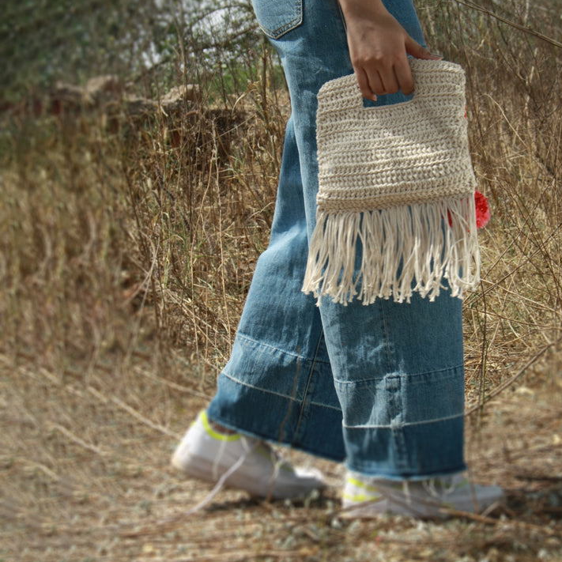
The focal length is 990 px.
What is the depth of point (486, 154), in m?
1.542
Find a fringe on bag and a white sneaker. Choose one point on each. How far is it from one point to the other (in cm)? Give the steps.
Fringe on bag: pixel (394, 251), depth ~ 133.2 cm
White sneaker: pixel (416, 497), depth ~ 188.1 cm
Offset in the image plane ~ 48.0 cm
Depth offset = 188.1 - 133.2 = 54.9 cm
Distance = sqrt(offset in the image plane**2 + depth offset**2) = sqrt(48.0**2 + 54.9**2) = 72.9 cm
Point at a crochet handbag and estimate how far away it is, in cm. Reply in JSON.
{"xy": [394, 191], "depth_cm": 131.8}
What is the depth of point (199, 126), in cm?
154.9
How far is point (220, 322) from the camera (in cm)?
162.5
